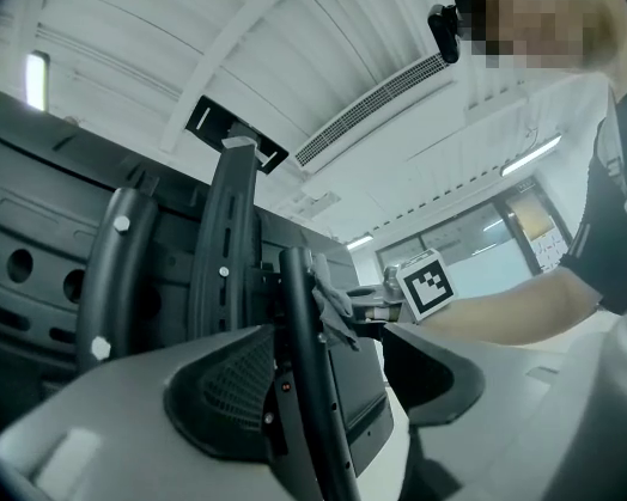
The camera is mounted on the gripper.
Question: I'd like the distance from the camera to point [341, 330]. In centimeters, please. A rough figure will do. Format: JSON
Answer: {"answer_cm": 22}

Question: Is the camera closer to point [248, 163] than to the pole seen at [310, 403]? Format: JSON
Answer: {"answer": false}

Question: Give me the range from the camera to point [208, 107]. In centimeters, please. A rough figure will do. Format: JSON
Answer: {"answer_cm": 31}

